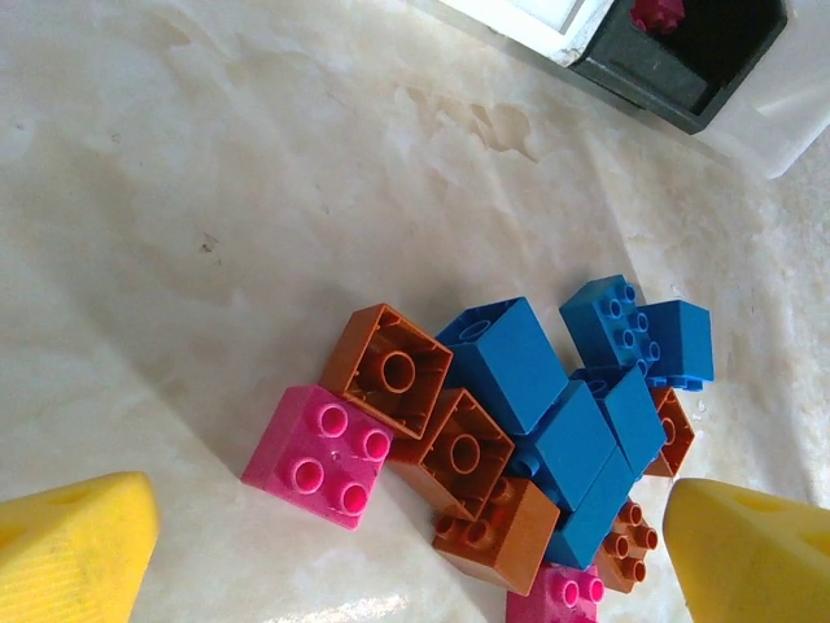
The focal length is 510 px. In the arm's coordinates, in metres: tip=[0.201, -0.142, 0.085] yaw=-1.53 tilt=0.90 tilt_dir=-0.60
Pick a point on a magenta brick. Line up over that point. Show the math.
Magenta brick: pixel (318, 457)
Where the gripper would land: (289, 479)
Gap right in the picture ≈ 0.009 m
Gap up in the picture ≈ 0.006 m
Picture right, in the arm's axes = (cos(yaw), sin(yaw)) = (cos(-1.53), sin(-1.53)) = (0.041, -0.999)
Picture up, in the arm's axes = (-sin(yaw), cos(yaw)) = (0.999, 0.041)
Move = gap right × picture right + gap up × picture up = 0.009 × (0.041, -0.999) + 0.006 × (0.999, 0.041) = (0.006, -0.009) m
Goal = tip + move = (0.201, -0.142) + (0.006, -0.009) = (0.207, -0.151) m
Length of the move = √(0.006² + (-0.009)²) = 0.011 m
Lined up before the move (within 0.02 m)? 0.011 < 0.02, so yes
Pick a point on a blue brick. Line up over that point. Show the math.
Blue brick: pixel (506, 360)
Where the gripper would land: (289, 479)
Gap right in the picture ≈ 0.072 m
Gap up in the picture ≈ 0.037 m
Picture right, in the arm's axes = (cos(yaw), sin(yaw)) = (cos(-1.53), sin(-1.53)) = (0.041, -0.999)
Picture up, in the arm's axes = (-sin(yaw), cos(yaw)) = (0.999, 0.041)
Move = gap right × picture right + gap up × picture up = 0.072 × (0.041, -0.999) + 0.037 × (0.999, 0.041) = (0.040, -0.070) m
Goal = tip + move = (0.201, -0.142) + (0.040, -0.070) = (0.241, -0.212) m
Length of the move = √(0.040² + (-0.070)²) = 0.081 m
Lined up before the move (within 0.02 m)? 0.081 ≥ 0.02, so no
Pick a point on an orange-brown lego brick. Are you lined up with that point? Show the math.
Orange-brown lego brick: pixel (387, 366)
Where the gripper would land: (289, 479)
Gap right in the picture ≈ 0.034 m
Gap up in the picture ≈ 0.034 m
Picture right, in the arm's axes = (cos(yaw), sin(yaw)) = (cos(-1.53), sin(-1.53)) = (0.041, -0.999)
Picture up, in the arm's axes = (-sin(yaw), cos(yaw)) = (0.999, 0.041)
Move = gap right × picture right + gap up × picture up = 0.034 × (0.041, -0.999) + 0.034 × (0.999, 0.041) = (0.035, -0.033) m
Goal = tip + move = (0.201, -0.142) + (0.035, -0.033) = (0.236, -0.175) m
Length of the move = √(0.035² + (-0.033)²) = 0.048 m
Lined up (within 0.02 m)? 0.048 ≥ 0.02, so no
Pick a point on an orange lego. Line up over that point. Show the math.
Orange lego: pixel (499, 548)
Where the gripper would land: (289, 479)
Gap right in the picture ≈ 0.068 m
Gap up in the picture ≈ -0.024 m
Picture right, in the arm's axes = (cos(yaw), sin(yaw)) = (cos(-1.53), sin(-1.53)) = (0.041, -0.999)
Picture up, in the arm's axes = (-sin(yaw), cos(yaw)) = (0.999, 0.041)
Move = gap right × picture right + gap up × picture up = 0.068 × (0.041, -0.999) + (-0.024) × (0.999, 0.041) = (-0.021, -0.069) m
Goal = tip + move = (0.201, -0.142) + (-0.021, -0.069) = (0.180, -0.211) m
Length of the move = √((-0.021)² + (-0.069)²) = 0.072 m
Lined up before the move (within 0.02 m)? 0.072 ≥ 0.02, so no
